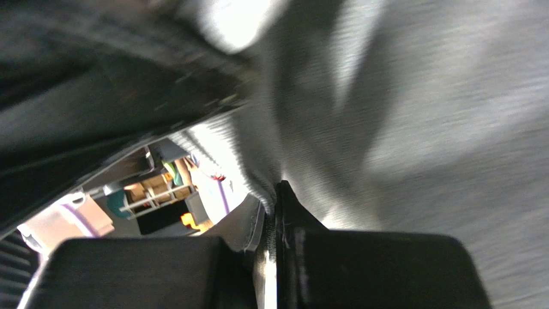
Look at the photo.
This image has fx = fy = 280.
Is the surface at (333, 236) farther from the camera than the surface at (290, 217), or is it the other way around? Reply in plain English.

The surface at (290, 217) is further.

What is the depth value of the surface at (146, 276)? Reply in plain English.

The depth is 0.031 meters.

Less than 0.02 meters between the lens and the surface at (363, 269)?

No.

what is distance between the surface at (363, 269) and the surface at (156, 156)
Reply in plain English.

roughly 0.301 meters

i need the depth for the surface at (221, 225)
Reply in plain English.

The camera is 0.087 meters from the surface at (221, 225).

